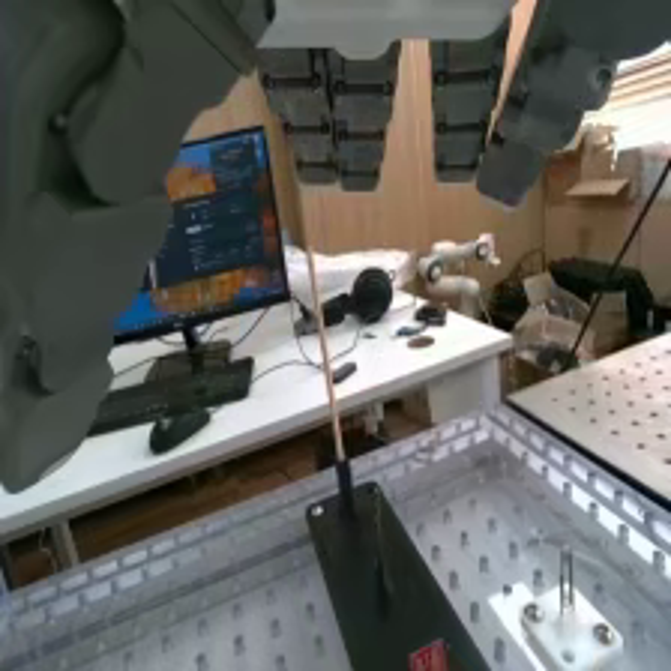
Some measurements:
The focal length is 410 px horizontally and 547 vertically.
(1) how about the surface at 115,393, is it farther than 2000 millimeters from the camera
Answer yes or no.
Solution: No
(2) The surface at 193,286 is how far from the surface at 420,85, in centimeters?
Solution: ~219.3 centimeters
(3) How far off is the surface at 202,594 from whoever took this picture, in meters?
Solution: ~0.317 meters
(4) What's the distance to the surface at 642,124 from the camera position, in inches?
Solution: ~101.9 inches
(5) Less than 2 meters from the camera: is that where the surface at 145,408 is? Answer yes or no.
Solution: Yes
